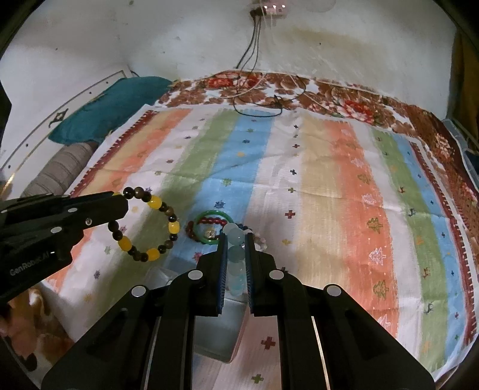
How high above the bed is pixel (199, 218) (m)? Its height is 0.000 meters.
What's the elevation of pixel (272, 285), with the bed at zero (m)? It's 0.205 meters up.
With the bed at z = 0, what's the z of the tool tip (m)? I'd estimate 0.165 meters.
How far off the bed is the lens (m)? It's 0.287 meters up.
